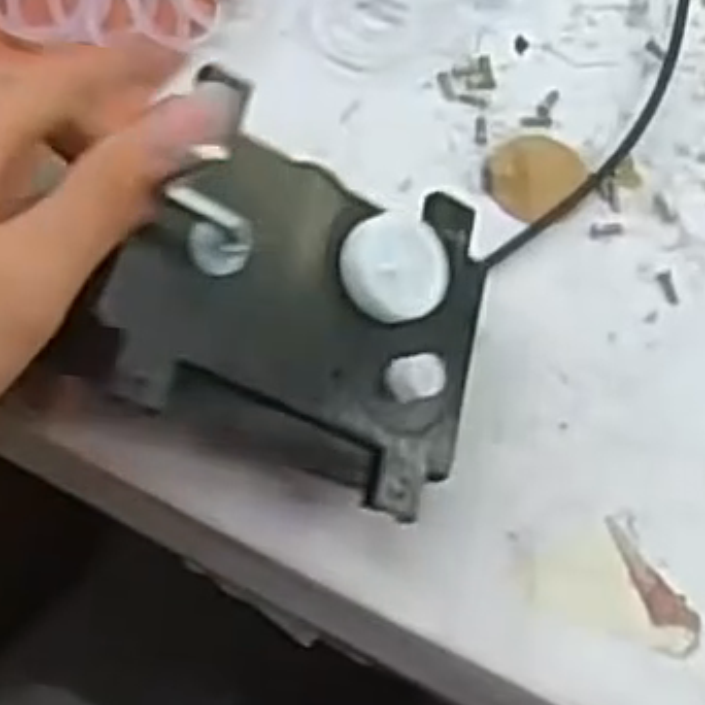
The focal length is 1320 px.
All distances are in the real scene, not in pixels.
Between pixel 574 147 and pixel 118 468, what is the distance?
165 mm

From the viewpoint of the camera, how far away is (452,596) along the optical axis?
1.158 ft

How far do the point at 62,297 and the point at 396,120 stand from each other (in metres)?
0.156

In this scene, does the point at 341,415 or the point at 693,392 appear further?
the point at 693,392

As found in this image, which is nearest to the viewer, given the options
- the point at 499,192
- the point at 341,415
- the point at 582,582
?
the point at 341,415

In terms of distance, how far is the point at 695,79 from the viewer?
0.418 metres

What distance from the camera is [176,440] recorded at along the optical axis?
35.2cm

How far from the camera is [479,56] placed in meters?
0.413

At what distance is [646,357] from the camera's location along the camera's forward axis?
1.242ft

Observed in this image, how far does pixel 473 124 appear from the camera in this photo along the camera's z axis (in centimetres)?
40.2

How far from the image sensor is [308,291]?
1.037ft

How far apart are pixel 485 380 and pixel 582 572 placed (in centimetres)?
5.5

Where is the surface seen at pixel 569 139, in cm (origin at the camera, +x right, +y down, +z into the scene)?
(6.5, -6.4, 40.1)

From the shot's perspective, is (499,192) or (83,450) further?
(499,192)

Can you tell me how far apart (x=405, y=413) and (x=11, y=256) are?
103mm

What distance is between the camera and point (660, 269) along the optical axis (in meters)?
0.389

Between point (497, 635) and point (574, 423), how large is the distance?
0.060 m

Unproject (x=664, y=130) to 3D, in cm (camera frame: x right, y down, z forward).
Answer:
(9.4, -6.8, 40.8)

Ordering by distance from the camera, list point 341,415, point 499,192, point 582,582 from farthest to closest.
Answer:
point 499,192 > point 582,582 > point 341,415

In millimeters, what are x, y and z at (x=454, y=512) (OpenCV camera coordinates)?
(26, 41, 357)

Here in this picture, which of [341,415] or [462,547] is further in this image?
[462,547]

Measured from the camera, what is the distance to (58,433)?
34.3cm
